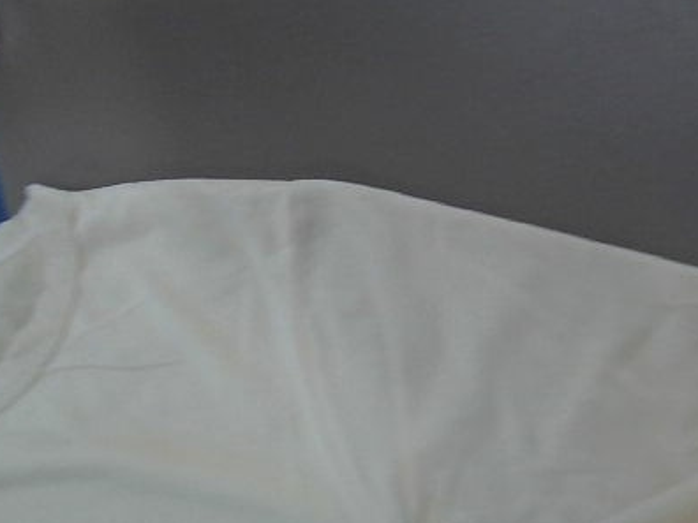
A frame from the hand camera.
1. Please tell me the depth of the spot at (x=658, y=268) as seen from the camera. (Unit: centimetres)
28.3
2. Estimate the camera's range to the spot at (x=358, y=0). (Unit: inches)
13.4
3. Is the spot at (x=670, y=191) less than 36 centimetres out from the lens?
yes
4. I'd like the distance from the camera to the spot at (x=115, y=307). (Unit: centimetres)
37.0
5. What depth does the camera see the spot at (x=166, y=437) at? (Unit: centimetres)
34.9
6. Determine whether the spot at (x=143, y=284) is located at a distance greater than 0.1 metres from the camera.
yes
